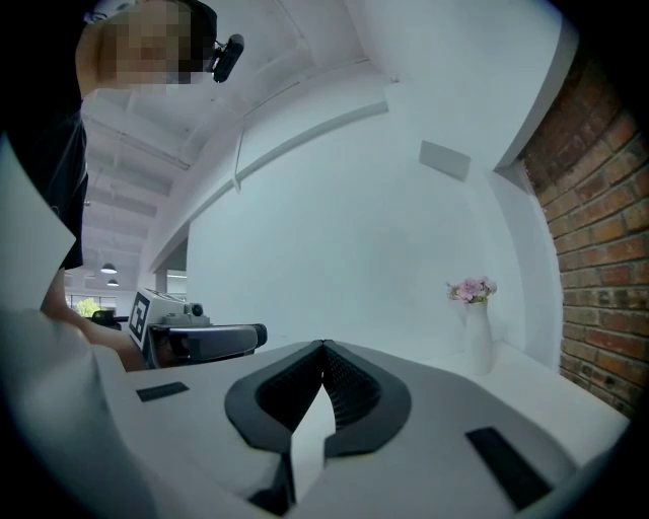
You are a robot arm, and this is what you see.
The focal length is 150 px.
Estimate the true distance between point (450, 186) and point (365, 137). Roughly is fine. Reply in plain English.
Looks like 54 cm.
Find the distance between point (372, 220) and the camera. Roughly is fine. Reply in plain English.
67 cm from the camera.
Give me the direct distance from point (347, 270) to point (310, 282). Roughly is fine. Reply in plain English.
My estimate is 19 cm.
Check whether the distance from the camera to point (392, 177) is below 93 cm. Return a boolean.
true
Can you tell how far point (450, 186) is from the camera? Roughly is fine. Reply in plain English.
I'd say 54 cm.
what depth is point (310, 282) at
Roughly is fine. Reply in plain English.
Looks like 75 cm.
